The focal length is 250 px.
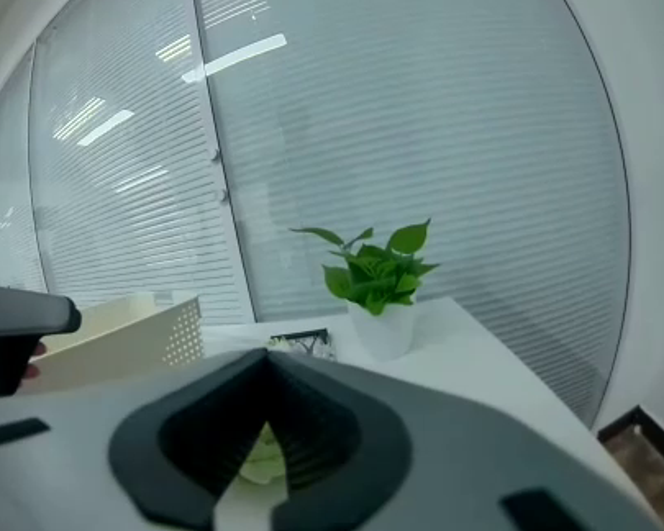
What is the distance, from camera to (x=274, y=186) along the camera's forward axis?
53.9 cm

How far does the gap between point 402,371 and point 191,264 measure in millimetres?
559

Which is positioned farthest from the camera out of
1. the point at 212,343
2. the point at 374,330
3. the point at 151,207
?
the point at 151,207

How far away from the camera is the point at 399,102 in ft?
1.57

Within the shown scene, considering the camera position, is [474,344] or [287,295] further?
[287,295]

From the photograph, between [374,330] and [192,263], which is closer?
[374,330]

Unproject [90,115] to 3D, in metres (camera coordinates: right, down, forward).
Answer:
(-0.836, -0.521, 0.517)

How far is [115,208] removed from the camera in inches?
23.02

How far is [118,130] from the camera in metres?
0.53

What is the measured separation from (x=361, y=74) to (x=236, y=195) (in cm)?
41.0

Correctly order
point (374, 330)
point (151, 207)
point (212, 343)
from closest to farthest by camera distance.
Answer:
point (374, 330)
point (212, 343)
point (151, 207)

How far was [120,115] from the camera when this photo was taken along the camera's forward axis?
0.51 metres

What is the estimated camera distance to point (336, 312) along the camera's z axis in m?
0.59

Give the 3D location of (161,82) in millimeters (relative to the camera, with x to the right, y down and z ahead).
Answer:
(-472, -525, 485)

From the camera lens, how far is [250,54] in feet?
1.52

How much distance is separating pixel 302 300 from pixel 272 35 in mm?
672

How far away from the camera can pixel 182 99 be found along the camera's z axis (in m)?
0.50

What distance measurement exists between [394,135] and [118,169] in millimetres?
801

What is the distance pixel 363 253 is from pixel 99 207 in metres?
0.86

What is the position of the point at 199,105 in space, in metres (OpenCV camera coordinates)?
(-0.331, -0.413, 0.498)

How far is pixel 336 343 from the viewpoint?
17.62 inches

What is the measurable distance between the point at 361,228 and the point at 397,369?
0.30 metres

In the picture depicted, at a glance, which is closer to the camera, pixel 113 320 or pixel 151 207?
pixel 113 320
